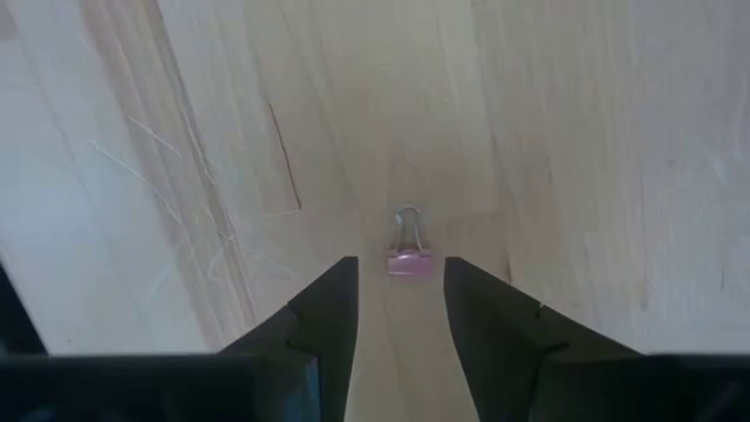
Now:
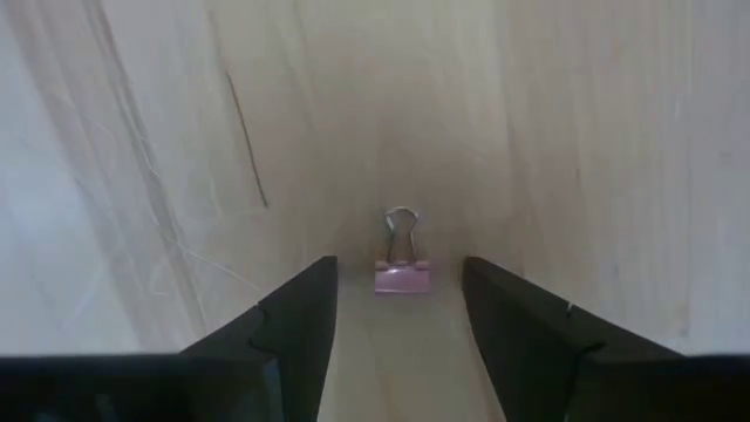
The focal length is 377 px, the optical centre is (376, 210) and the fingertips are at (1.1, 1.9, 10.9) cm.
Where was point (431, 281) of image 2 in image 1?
[433, 265]
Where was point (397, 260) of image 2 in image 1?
[405, 249]
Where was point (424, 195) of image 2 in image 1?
[425, 196]
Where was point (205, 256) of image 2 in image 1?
[253, 249]
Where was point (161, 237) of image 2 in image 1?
[217, 234]
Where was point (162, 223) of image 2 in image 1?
[218, 223]
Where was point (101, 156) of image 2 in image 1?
[171, 170]
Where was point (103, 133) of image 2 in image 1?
[173, 152]
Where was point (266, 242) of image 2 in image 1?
[301, 237]
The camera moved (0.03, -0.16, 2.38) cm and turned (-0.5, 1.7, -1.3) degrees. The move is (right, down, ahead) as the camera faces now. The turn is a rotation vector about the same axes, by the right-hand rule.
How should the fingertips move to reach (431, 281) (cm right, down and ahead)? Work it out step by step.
In image 1: (433, 265)
Lens distortion: small
Corrected for the turn = (433, 265) rotated by (0.5, -1.7, 1.3) degrees = (420, 263)
Parallax in y = 263 - 281 = -18 px
Pixels from centre = 263 - 210 = 53 px
Depth = (focal length * move down - pixels from centre * move ahead) / parallax = (377 * (-0.16) - 53 * 2.38) / (-18) = (-60.32 - 126.14) / (-18) = -186.46 / (-18) = 10.4 cm
Right of the camera = (x - centre x) * depth / focal length = (431 - 376) * 10.4 / 377 = 1.5 cm
Down from the camera = (y - centre y) * depth / focal length = (281 - 210) * 10.4 / 377 = 2.0 cm
Offset = (right, down, depth) - fingertips = (1.5, 2.0, 10.4) - (1.1, 1.9, 10.9) = (0.4, 0.1, -0.5) cm
If I closed now, would that point be between the fingertips? yes
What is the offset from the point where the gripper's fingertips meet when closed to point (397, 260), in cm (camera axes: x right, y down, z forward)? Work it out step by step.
In image 1: (405, 249)
Lens distortion: small
Corrected for the turn = (405, 249) rotated by (0.5, -1.7, 1.3) degrees = (393, 246)
Parallax in y = 246 - 260 = -14 px
Pixels from centre = 246 - 210 = 36 px
Depth = (focal length * move down - pixels from centre * move ahead) / parallax = (377 * (-0.16) - 36 * 2.38) / (-14) = (-60.32 - 85.68) / (-14) = -146 / (-14) = 10.4 cm
Right of the camera = (x - centre x) * depth / focal length = (397 - 376) * 10.4 / 377 = 0.6 cm
Down from the camera = (y - centre y) * depth / focal length = (260 - 210) * 10.4 / 377 = 1.4 cm
Offset = (right, down, depth) - fingertips = (0.6, 1.4, 10.4) - (1.1, 1.9, 10.9) = (-0.5, -0.5, -0.5) cm
If I closed now, would that point be between the fingertips? yes
